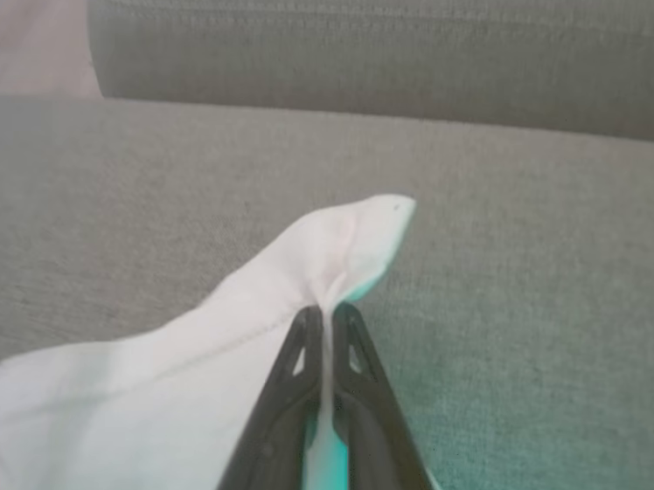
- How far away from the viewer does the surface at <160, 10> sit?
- 301 mm.
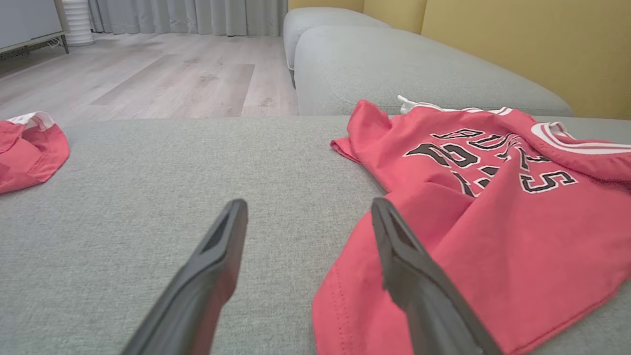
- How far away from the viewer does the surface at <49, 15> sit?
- 2111 mm.
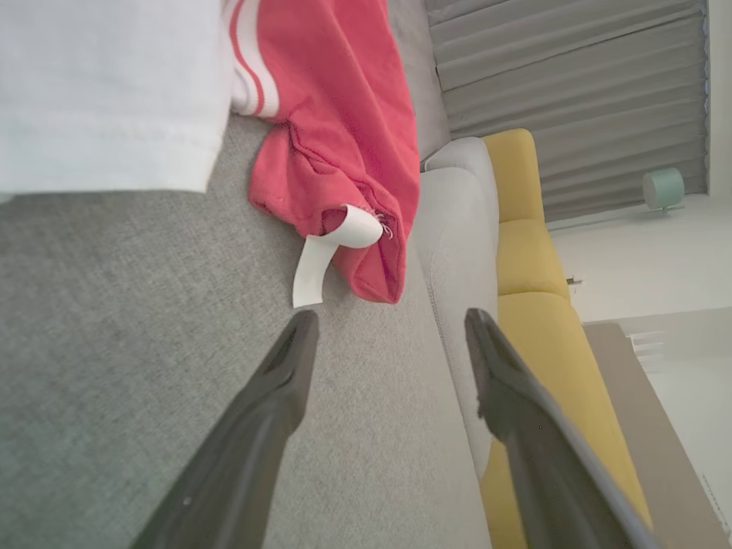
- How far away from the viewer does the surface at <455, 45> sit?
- 3178 mm.
